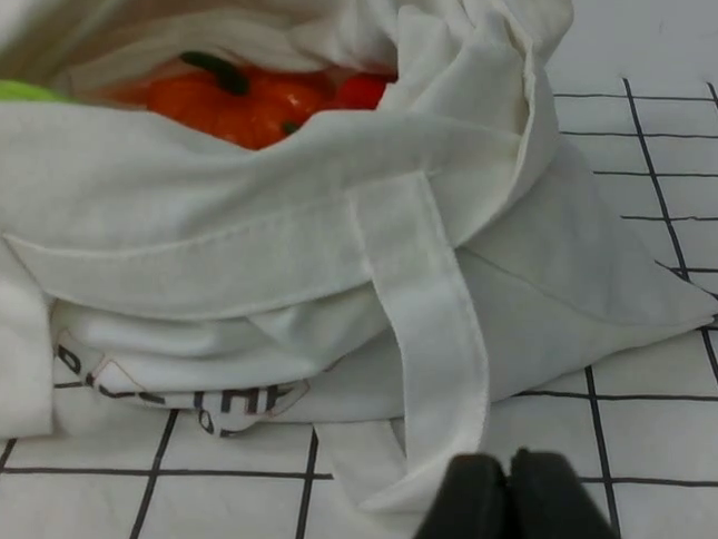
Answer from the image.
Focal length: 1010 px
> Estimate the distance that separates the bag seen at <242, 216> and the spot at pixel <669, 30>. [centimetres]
The distance is about 36.1 centimetres.
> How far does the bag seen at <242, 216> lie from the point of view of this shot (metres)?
0.270 metres.
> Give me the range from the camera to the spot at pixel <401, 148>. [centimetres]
Estimated at 28.1 centimetres.
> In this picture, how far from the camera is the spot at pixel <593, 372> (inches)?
About 14.1 inches from the camera.
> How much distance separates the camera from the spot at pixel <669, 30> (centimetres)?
The camera is 54.4 centimetres from the spot at pixel <669, 30>.
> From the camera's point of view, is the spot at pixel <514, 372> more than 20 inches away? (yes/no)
No
